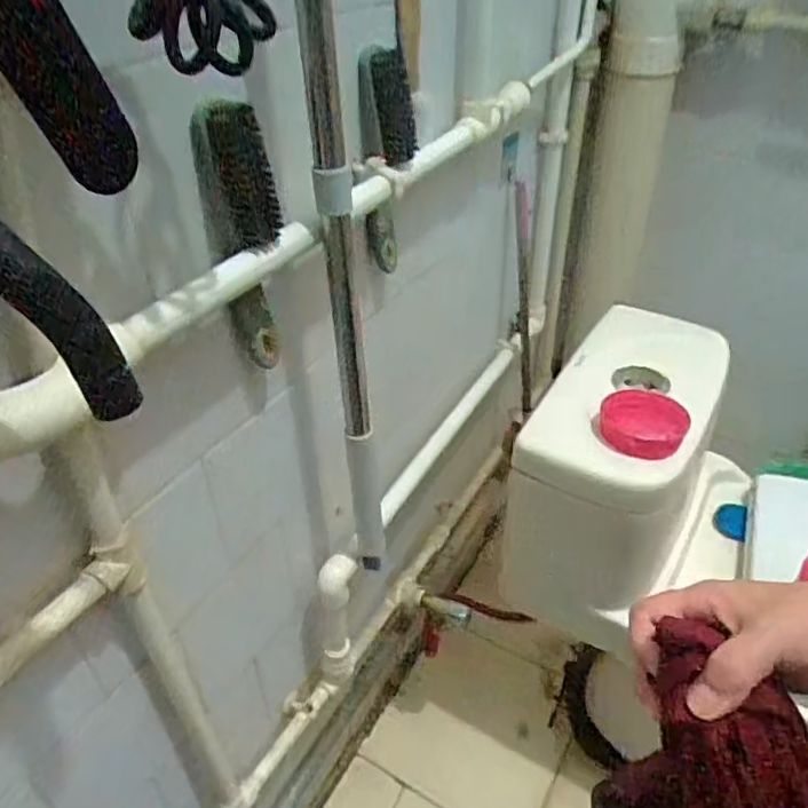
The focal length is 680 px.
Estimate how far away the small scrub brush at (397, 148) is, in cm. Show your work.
Edges: (378, 46), (393, 272)
Actual size parallel to the image plane ≈ 21.6 cm
Apparent size = √((393 − 378)² + (272 − 46)²) = 226 px
Distance = focal length × actual size / apparent size = 680 × 21.6 / 226 = 65.0 cm
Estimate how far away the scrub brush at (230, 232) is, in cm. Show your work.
Edges: (222, 99), (267, 369)
Actual size parallel to the image plane ≈ 20.9 cm
Apparent size = √((267 − 222)² + (369 − 99)²) = 274 px
Distance = focal length × actual size / apparent size = 680 × 20.9 / 274 = 51.9 cm
